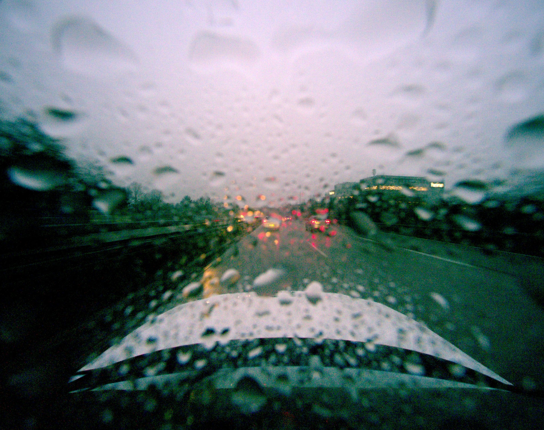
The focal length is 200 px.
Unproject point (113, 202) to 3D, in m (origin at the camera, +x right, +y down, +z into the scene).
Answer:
(-21.90, -1.44, 27.41)

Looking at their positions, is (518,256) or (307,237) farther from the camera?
(307,237)

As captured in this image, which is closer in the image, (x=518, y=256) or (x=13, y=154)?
(x=518, y=256)

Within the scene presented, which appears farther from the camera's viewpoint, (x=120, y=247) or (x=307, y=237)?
(x=307, y=237)

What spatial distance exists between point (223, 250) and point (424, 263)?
737 cm

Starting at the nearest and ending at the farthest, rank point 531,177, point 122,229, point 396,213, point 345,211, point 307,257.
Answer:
point 122,229 < point 307,257 < point 531,177 < point 396,213 < point 345,211

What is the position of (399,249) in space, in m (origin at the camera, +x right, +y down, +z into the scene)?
(5.35, 1.53, 8.84)

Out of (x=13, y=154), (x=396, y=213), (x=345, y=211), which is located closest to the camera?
(x=13, y=154)

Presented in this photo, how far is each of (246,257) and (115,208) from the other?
2518 cm

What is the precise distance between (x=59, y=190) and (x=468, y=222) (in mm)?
40405

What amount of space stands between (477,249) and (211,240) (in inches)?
495

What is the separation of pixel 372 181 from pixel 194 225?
26204mm

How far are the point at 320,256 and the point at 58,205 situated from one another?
77.7 feet

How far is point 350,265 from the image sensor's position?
237 inches

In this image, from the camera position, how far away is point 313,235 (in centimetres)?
1777

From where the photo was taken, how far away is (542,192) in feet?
37.6

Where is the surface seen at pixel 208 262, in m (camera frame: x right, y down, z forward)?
(-2.24, 1.59, 6.77)

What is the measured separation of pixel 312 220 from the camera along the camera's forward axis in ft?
58.6

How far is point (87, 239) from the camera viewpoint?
164 inches

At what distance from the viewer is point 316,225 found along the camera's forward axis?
17.9 metres

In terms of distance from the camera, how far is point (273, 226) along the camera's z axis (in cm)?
1981

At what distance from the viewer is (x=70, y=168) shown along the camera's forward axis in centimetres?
2473

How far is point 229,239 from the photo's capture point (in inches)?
490
